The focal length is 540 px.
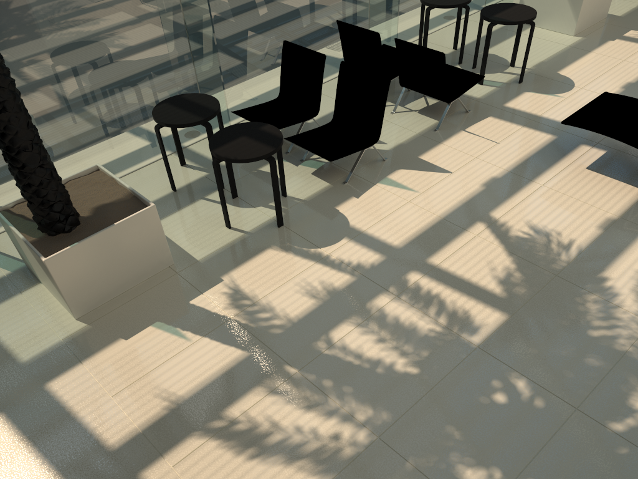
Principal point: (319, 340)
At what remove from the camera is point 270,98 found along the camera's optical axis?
22.9ft

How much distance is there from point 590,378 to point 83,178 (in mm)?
4594

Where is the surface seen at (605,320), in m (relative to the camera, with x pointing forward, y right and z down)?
(4.30, 2.27, -0.16)

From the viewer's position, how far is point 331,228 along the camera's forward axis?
5.28 m

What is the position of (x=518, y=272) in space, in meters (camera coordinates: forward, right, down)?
(4.73, 1.74, -0.60)

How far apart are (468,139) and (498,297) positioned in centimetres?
262

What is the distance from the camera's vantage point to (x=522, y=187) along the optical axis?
5.58m

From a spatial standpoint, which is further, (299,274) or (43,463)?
(299,274)

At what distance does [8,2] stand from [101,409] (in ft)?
11.6

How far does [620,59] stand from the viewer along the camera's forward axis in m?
7.50

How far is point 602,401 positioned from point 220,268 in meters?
3.29

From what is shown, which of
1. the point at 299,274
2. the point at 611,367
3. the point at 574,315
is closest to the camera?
the point at 611,367

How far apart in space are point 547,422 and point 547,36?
23.1 feet

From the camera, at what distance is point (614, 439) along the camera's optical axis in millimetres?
3597

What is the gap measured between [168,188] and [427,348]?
3.45m

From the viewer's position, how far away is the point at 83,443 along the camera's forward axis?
3787 mm

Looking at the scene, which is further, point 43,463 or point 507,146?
point 507,146

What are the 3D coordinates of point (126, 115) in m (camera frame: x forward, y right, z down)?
(5.77, -2.04, -2.39)

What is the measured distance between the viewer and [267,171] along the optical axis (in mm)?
6032

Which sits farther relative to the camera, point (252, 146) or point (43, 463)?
point (252, 146)

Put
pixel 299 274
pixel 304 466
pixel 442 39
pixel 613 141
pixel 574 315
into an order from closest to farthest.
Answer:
pixel 304 466 < pixel 574 315 < pixel 299 274 < pixel 613 141 < pixel 442 39

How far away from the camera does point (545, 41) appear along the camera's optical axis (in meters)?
8.04

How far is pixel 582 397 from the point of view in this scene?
12.6ft
